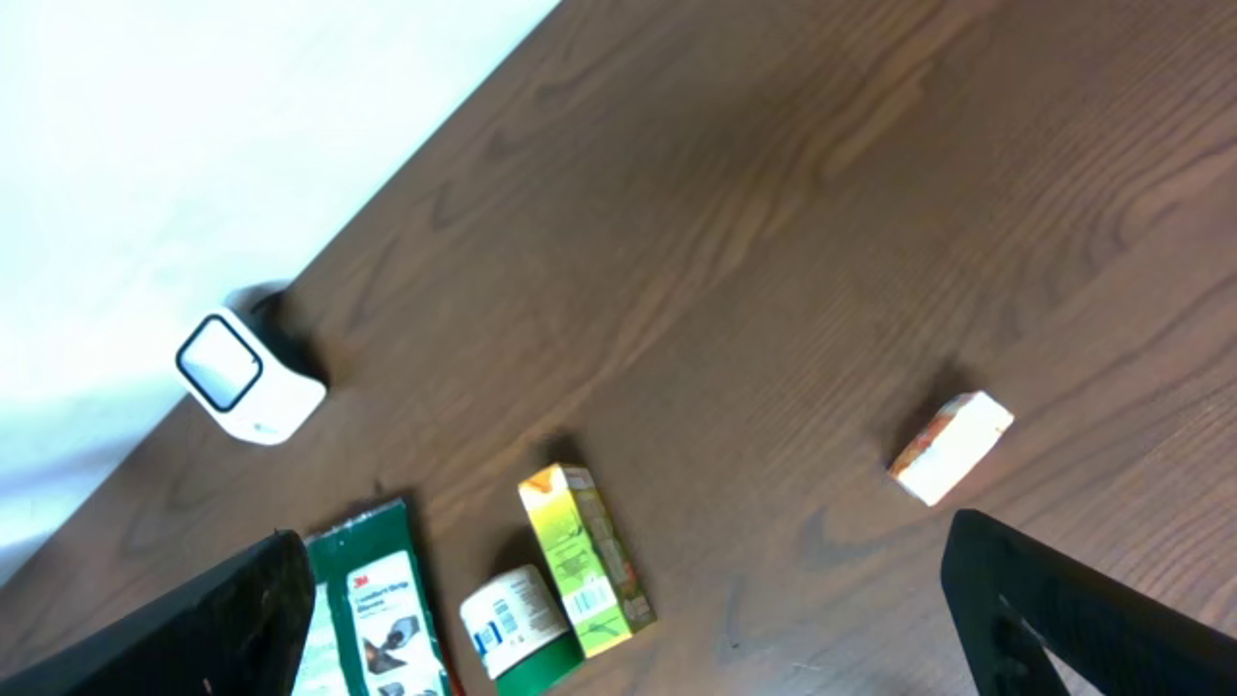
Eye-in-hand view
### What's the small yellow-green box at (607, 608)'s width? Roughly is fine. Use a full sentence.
From the image, the width of the small yellow-green box at (607, 608) is estimated at 6 cm.

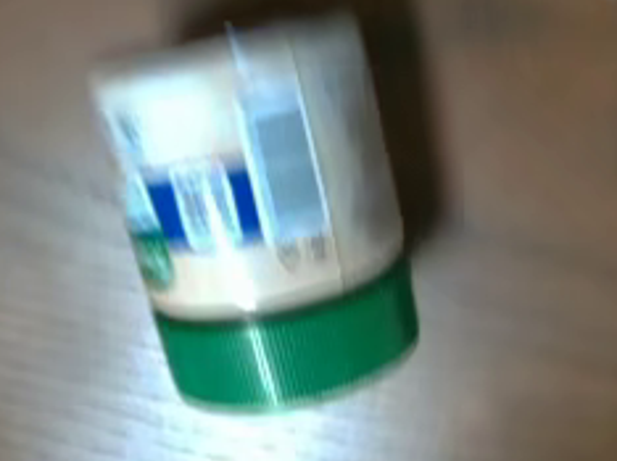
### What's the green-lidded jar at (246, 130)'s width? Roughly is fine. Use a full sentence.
From the image, the width of the green-lidded jar at (246, 130) is estimated at 6 cm.

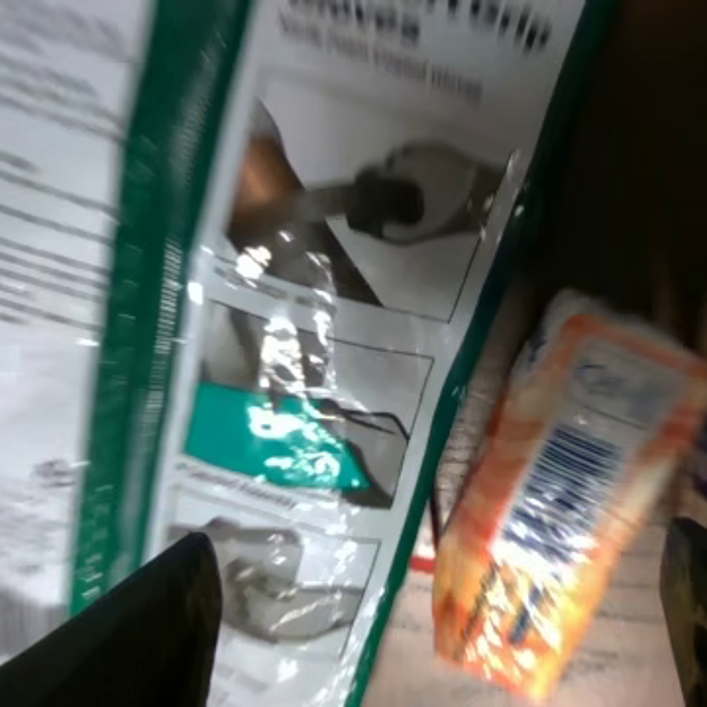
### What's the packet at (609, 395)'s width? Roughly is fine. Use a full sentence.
From the image, the width of the packet at (609, 395) is estimated at 3 cm.

